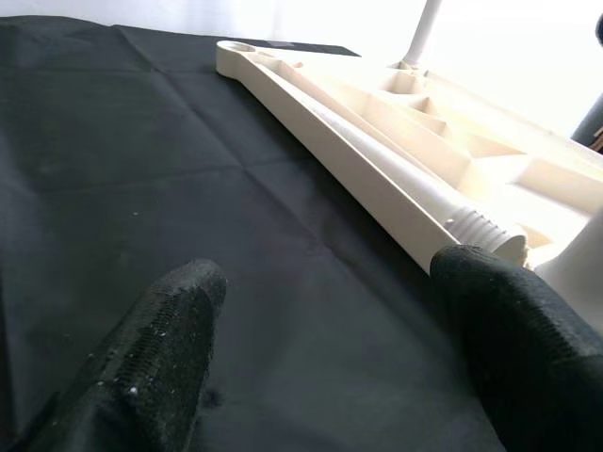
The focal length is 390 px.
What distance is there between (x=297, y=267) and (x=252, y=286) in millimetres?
36

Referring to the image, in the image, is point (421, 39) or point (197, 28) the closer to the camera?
point (421, 39)

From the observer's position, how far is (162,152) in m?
0.335

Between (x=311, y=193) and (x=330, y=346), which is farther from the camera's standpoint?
(x=311, y=193)

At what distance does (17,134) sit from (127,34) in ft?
1.225

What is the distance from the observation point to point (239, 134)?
1.277ft

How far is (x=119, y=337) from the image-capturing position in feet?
0.212

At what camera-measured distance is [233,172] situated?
330 millimetres

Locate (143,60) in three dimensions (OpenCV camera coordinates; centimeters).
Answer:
(-22.2, -22.6, 52.0)

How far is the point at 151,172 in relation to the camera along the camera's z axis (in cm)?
30.6

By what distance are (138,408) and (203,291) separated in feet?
0.097

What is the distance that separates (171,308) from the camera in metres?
0.071

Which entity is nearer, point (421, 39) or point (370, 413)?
point (370, 413)

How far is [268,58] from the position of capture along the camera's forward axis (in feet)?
1.623

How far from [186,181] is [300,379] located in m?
0.187

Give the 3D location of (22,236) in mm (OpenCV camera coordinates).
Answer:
(-170, 7, 227)

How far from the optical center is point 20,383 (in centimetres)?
16.3
